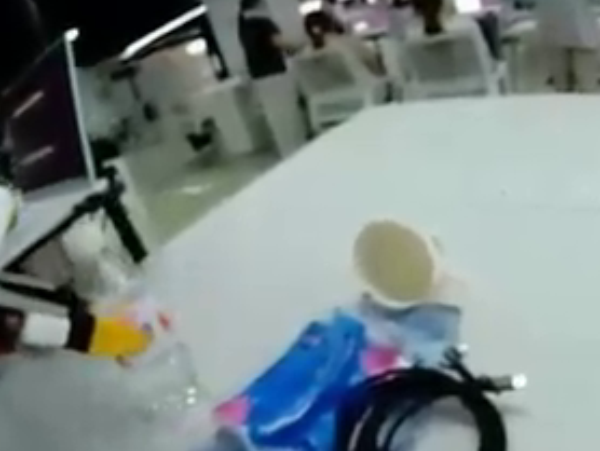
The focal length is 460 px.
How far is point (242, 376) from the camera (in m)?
0.402
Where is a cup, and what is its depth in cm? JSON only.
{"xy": [400, 268], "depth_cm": 36.0}
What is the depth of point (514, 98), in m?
0.880
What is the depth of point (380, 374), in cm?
30.5
